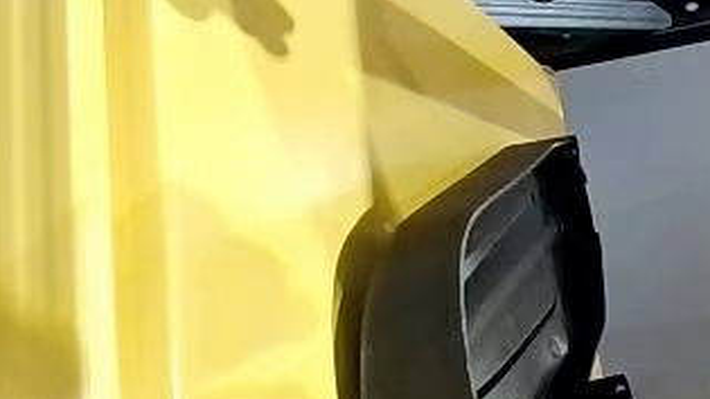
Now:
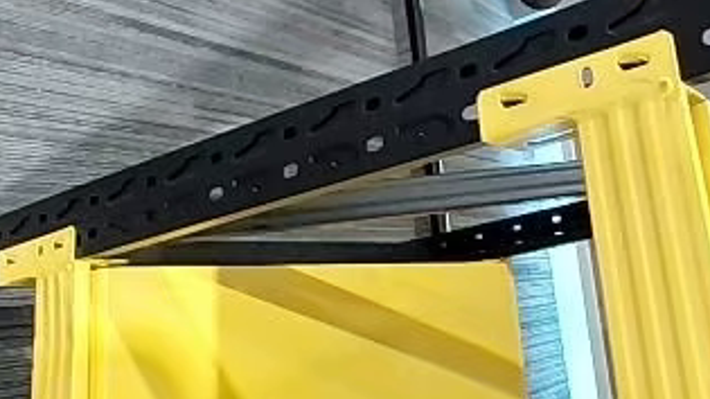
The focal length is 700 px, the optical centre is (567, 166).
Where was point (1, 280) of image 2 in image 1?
out of view
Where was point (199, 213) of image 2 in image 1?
out of view
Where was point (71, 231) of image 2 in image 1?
out of view
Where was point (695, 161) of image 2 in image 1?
out of view
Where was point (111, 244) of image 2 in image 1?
out of view
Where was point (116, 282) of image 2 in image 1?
out of view
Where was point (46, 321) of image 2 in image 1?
out of view
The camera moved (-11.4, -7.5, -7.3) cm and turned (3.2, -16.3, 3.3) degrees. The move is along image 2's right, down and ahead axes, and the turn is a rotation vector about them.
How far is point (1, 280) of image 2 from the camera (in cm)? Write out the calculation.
Match in image 1: out of view, so can't triangulate
Depth ≈ 46.2 cm
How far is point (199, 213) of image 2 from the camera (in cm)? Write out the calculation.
Match in image 1: out of view, so can't triangulate
Depth ≈ 38.6 cm
